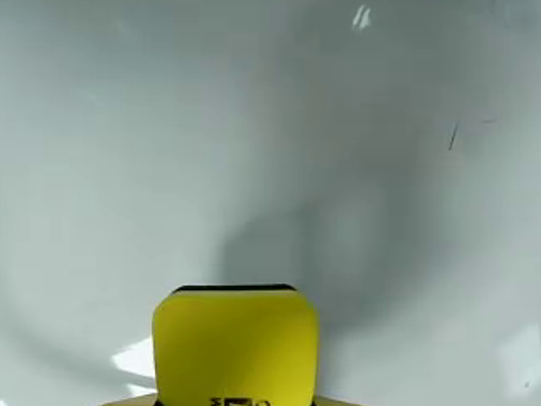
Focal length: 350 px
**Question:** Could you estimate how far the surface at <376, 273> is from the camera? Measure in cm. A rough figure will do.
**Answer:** Roughly 16 cm.

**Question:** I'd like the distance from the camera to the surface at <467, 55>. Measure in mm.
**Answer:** 178 mm or so.

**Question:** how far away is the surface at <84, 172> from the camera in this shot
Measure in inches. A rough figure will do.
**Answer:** It's about 6 in away.

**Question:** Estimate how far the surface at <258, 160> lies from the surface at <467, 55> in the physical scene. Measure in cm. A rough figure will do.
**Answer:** 15 cm

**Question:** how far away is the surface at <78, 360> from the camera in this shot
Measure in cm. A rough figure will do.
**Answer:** That's 15 cm.

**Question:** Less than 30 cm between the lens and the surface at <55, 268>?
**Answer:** yes

